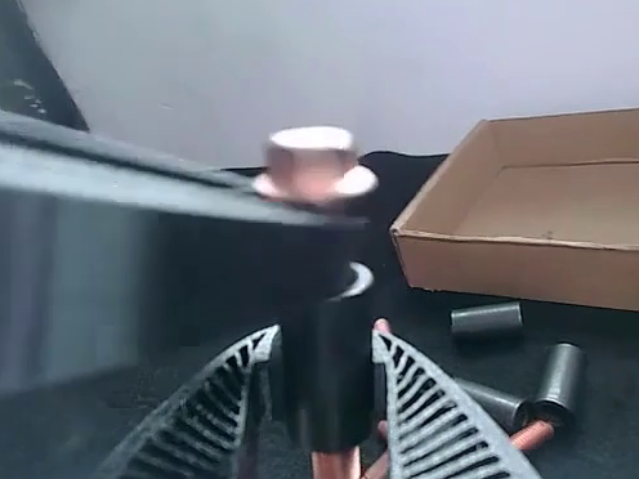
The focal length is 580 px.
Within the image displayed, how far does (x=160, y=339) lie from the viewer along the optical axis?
0.279 feet

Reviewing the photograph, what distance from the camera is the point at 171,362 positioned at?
1.313 feet

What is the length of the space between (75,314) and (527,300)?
337mm

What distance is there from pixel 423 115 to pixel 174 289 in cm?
57.8

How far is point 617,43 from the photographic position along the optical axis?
0.508 m

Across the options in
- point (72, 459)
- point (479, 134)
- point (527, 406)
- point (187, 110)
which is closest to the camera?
point (527, 406)

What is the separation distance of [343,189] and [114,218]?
43 mm

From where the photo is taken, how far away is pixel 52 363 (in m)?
0.076

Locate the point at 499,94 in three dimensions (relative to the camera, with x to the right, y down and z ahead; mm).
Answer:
(181, -146, 581)

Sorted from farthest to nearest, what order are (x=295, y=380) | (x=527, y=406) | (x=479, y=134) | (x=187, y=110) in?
(x=187, y=110) → (x=479, y=134) → (x=527, y=406) → (x=295, y=380)

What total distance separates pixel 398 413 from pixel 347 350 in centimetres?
1.9

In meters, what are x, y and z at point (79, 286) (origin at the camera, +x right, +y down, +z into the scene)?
(-0.030, 0.006, 0.076)

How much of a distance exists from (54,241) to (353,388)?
0.221 ft

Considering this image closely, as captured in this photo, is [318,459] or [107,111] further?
[107,111]

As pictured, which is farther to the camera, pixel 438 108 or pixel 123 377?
pixel 438 108

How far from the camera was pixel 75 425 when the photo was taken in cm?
38.0

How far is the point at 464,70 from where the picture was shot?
1.912 ft

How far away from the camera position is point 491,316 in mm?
338

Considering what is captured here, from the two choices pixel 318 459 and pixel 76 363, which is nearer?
pixel 76 363

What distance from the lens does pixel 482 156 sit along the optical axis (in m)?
0.512

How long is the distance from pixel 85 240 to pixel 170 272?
0.013 meters

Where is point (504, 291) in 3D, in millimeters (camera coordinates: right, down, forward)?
(122, 34, 374)

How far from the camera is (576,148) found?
0.493 metres
